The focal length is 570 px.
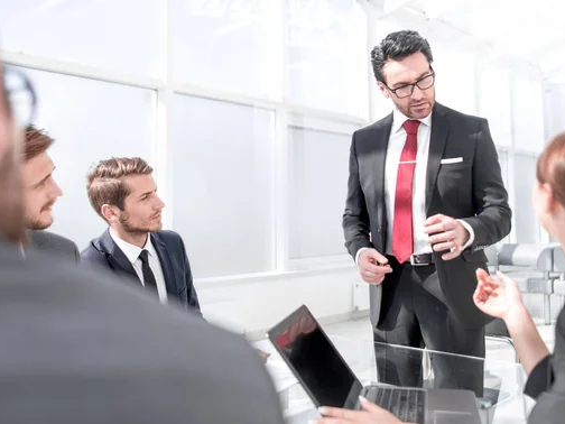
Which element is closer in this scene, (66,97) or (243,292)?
(66,97)

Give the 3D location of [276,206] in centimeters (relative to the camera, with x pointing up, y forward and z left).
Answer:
(5, 600, 6)

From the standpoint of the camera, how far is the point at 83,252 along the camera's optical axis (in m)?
2.36

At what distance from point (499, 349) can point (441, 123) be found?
1.06 metres

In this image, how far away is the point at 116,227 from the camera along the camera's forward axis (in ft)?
8.35

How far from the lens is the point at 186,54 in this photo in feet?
16.8

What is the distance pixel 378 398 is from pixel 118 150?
3.71 metres

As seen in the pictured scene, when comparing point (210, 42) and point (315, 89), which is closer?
point (210, 42)

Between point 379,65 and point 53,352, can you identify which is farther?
point 379,65

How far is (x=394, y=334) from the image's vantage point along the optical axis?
78.3 inches

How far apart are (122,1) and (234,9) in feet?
4.09

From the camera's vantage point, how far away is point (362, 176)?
2.12m

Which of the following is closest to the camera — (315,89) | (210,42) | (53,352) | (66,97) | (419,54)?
(53,352)

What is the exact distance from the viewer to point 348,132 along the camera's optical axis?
6.87 m

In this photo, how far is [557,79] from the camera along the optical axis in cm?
1117

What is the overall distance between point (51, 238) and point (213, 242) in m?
3.29

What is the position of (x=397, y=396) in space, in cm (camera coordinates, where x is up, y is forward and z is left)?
(-49, 151, -31)

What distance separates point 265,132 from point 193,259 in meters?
1.57

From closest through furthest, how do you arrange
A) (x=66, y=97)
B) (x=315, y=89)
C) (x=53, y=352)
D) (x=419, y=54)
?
(x=53, y=352) → (x=419, y=54) → (x=66, y=97) → (x=315, y=89)

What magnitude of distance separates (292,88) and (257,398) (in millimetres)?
5940

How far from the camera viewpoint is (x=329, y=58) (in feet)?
21.6

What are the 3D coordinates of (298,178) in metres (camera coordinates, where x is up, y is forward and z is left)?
(0.36, 6.23, -0.18)

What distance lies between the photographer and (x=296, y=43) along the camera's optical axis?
20.2ft
